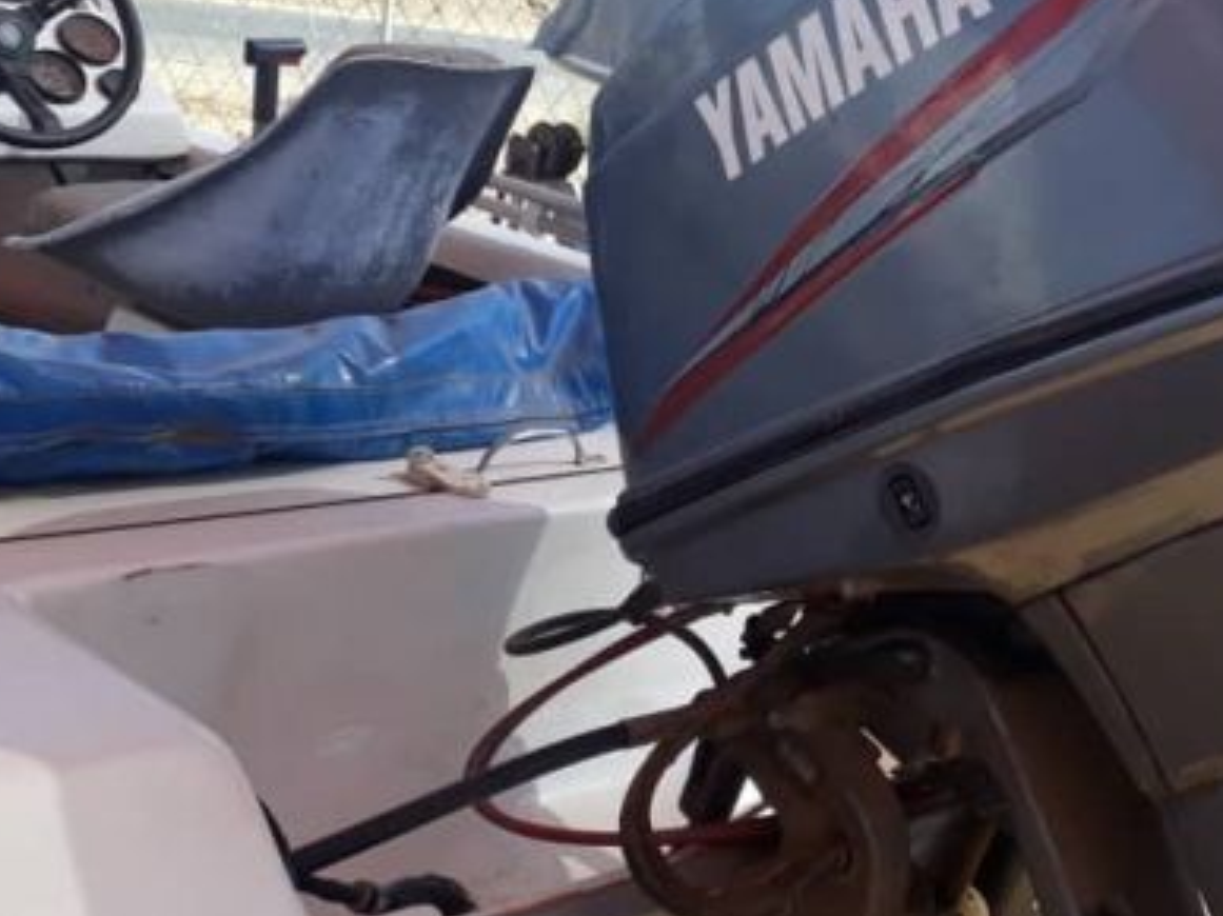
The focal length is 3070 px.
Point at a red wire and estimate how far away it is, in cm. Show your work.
Pixel: (557, 690)
Opposite edges: (513, 705), (763, 838)
Size in pixels = sqrt((763 - 513)^2 + (838 - 705)^2) = 283 px
Actual size ≈ 19.1 cm
Distance = focal length * actual size / size in pixels = 3070 * 19.1 / 283 = 207.2 cm
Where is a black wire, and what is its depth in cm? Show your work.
Pixel: (459, 794)
Opposite edges: (292, 863), (633, 724)
Size in pixels = sqrt((633 - 292)^2 + (863 - 724)^2) = 368 px
Actual size ≈ 24.1 cm
Distance = focal length * actual size / size in pixels = 3070 * 24.1 / 368 = 201.1 cm
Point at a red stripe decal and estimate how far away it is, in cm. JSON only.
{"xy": [930, 121], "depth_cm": 190.8}
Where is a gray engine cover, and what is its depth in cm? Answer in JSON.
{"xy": [1038, 83], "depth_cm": 187.2}
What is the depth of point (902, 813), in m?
1.937
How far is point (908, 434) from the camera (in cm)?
183.5
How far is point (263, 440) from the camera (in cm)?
229.2
